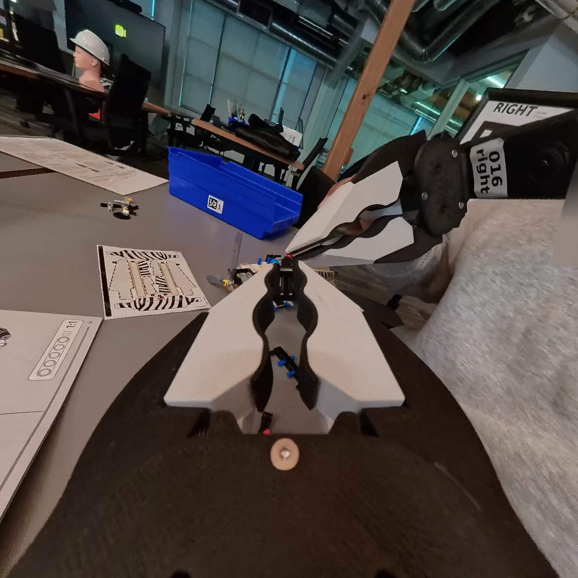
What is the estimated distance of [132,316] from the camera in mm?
247

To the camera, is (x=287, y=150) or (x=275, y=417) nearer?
(x=275, y=417)

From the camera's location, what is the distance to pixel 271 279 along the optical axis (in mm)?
118

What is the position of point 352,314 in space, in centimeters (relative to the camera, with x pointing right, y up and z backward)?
(2.5, -1.0, -9.4)

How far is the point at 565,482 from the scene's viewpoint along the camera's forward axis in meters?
0.159

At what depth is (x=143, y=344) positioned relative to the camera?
224 mm

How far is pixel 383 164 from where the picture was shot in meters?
0.169

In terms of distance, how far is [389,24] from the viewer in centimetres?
215.7

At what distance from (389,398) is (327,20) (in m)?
5.864

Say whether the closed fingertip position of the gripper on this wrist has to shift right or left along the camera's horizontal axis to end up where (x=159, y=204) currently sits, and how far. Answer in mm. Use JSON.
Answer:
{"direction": "left", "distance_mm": 275}

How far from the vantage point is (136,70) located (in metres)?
1.820

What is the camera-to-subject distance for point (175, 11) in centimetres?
493.0

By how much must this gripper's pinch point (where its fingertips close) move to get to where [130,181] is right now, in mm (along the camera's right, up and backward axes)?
(-370, 238, -414)

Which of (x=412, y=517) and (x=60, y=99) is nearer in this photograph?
(x=412, y=517)

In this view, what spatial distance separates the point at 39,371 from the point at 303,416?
207mm

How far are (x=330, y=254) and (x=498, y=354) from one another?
201 millimetres

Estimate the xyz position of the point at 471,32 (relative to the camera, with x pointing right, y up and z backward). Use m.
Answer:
(2.199, 3.091, -2.921)

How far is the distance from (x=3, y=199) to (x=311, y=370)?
0.494 metres

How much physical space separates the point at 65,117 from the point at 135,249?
240.8cm

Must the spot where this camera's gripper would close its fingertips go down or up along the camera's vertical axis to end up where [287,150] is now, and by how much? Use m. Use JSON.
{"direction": "up", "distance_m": 0.876}

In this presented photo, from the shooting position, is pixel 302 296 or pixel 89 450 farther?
pixel 302 296

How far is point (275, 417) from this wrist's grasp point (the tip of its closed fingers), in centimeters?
14.2

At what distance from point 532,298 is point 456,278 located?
7.1 cm

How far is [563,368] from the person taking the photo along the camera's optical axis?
19.2 cm

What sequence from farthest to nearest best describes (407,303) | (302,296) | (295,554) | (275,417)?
(407,303)
(275,417)
(302,296)
(295,554)

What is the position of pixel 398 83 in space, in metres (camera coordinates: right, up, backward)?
(2.212, 4.141, -4.888)

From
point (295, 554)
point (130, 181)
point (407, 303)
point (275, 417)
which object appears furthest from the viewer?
point (407, 303)
